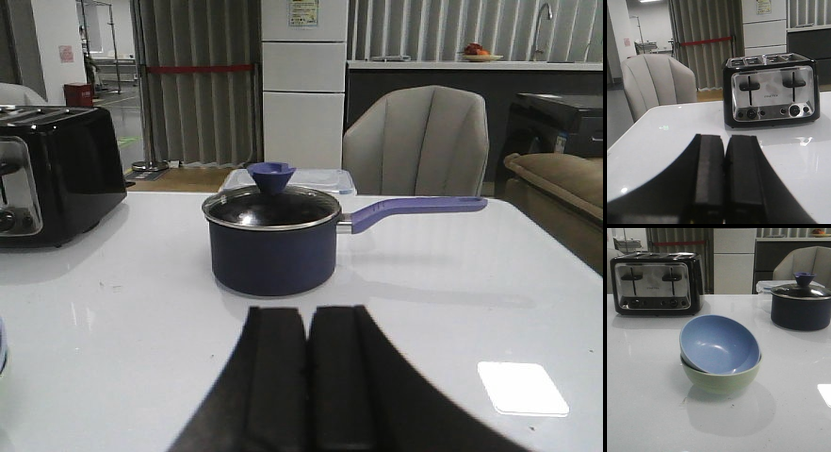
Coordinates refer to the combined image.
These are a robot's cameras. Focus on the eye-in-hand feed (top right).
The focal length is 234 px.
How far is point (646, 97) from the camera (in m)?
1.530
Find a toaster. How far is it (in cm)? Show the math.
Location: (771, 90)
Edge pixels: (723, 93), (818, 86)
Size in pixels = sqrt((818 - 723)**2 + (93 - 86)**2) = 95 px
Actual size ~ 24.7 cm
Depth = focal length * actual size / size in pixels = 234 * 24.7 / 95 = 60.8 cm
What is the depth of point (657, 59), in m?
1.611
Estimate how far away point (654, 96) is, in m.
1.574
